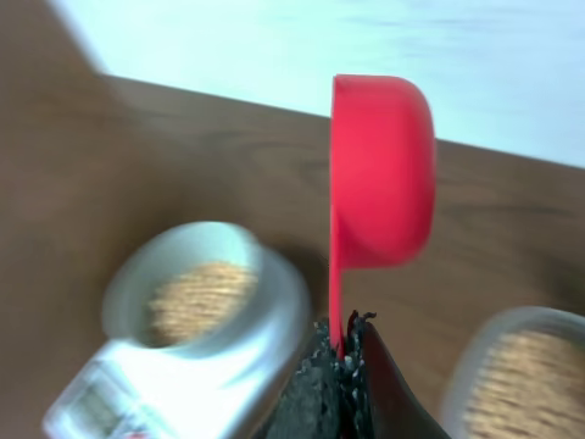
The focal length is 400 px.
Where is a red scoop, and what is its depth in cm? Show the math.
Pixel: (383, 156)
Opposite edges: (331, 216), (431, 217)
Size in pixels = √((431 − 331)² + (217 − 216)²) = 100 px
True size ≈ 2.7 cm
Depth = focal length × true size / size in pixels = 400 × 2.7 / 100 = 10.8 cm
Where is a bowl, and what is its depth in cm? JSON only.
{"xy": [194, 244], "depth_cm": 35.9}
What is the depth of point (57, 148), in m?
0.722
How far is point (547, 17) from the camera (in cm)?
32.7
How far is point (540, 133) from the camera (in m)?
0.405
